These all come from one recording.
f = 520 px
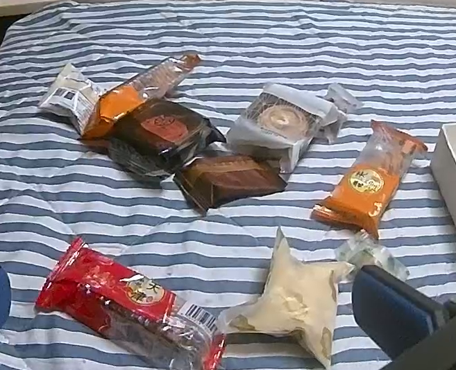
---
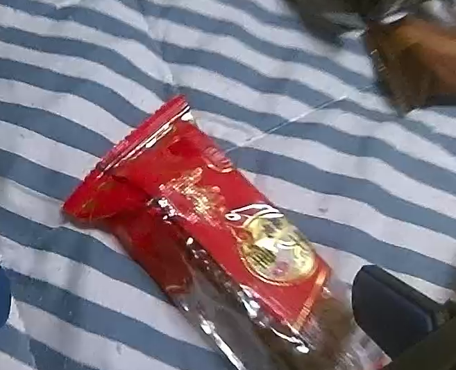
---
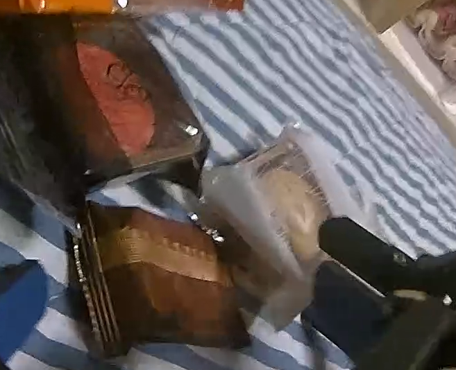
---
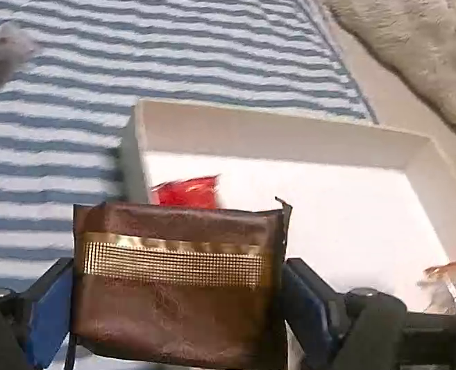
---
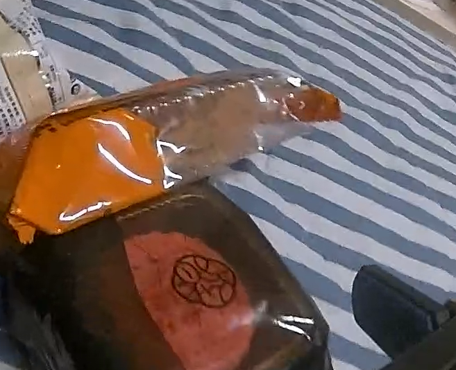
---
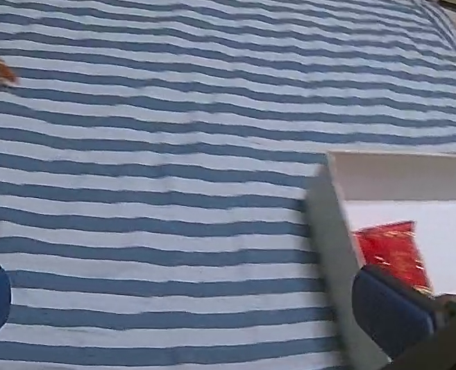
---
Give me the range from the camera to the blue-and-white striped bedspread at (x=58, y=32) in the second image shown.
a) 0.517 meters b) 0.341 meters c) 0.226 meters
c
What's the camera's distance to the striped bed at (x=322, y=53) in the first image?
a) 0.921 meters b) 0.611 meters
b
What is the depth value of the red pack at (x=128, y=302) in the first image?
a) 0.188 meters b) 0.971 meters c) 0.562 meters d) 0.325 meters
d
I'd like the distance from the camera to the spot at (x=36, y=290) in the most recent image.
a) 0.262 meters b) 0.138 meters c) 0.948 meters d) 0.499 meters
a
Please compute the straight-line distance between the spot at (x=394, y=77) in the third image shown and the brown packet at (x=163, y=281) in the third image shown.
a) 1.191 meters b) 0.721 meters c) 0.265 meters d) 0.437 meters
d
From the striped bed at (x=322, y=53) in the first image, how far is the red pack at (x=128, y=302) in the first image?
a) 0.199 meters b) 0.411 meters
b
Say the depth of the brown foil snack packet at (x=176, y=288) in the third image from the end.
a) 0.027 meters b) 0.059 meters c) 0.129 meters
c
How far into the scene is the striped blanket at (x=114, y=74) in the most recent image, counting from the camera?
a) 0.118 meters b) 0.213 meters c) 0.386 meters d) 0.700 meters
c
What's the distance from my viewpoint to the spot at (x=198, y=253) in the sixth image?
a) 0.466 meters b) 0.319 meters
b
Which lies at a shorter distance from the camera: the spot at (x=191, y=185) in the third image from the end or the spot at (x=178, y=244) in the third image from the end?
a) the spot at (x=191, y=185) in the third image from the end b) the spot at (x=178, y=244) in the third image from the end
b
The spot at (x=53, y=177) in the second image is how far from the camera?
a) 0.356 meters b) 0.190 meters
b
